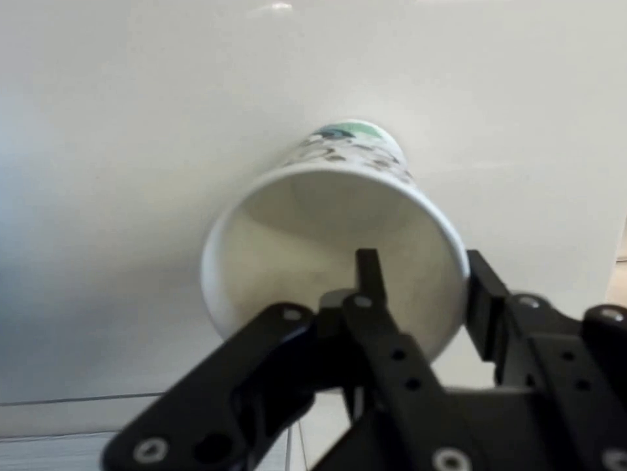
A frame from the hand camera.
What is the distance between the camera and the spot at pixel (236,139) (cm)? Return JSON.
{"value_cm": 24.7}
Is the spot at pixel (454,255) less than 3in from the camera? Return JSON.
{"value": false}
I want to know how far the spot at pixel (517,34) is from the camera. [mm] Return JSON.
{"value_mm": 219}
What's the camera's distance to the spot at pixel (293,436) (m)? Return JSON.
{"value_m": 0.318}
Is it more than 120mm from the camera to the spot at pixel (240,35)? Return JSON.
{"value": true}
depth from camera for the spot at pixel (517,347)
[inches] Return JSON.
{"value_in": 4.3}
